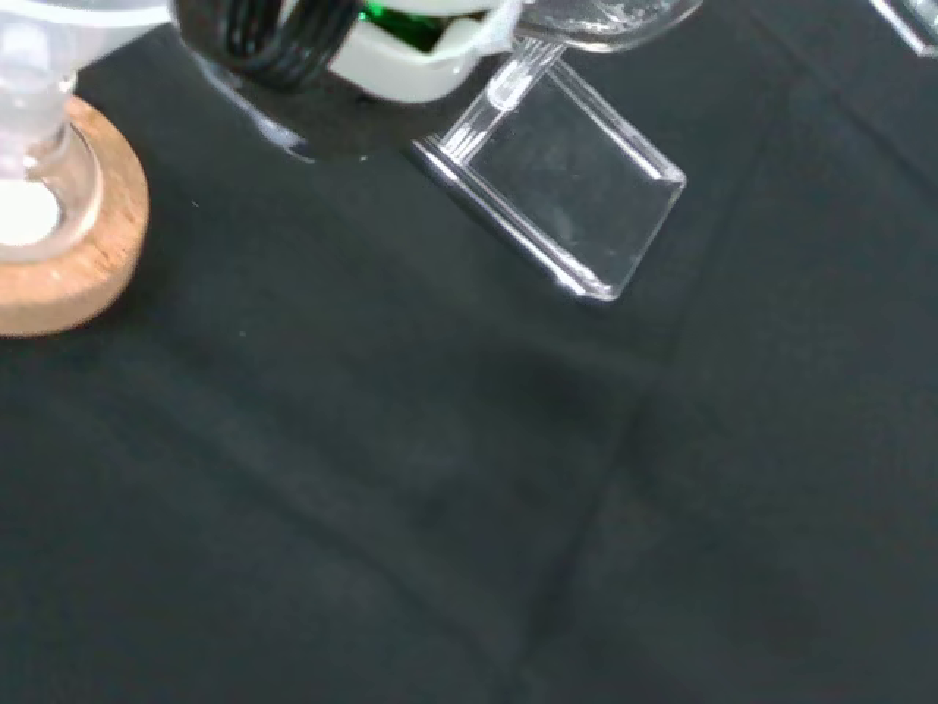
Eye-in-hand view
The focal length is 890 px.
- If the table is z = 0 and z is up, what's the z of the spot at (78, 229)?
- 31 mm
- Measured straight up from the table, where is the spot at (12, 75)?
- 106 mm
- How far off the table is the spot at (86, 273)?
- 28 mm
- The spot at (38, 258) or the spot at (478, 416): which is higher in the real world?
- the spot at (38, 258)
